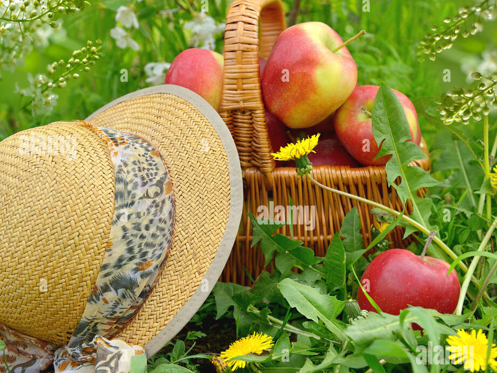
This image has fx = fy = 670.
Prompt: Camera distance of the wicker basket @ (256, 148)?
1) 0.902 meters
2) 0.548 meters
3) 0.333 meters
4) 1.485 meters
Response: 2

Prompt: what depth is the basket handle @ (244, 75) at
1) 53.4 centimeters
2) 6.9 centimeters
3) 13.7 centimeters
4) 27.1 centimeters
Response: 1

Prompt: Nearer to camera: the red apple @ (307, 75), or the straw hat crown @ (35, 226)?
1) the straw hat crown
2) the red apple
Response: 1

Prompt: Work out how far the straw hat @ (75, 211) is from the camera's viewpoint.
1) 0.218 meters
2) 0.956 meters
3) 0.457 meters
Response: 3

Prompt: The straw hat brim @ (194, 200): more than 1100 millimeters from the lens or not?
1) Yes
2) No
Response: 2

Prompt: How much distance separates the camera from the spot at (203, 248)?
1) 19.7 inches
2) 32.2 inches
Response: 1

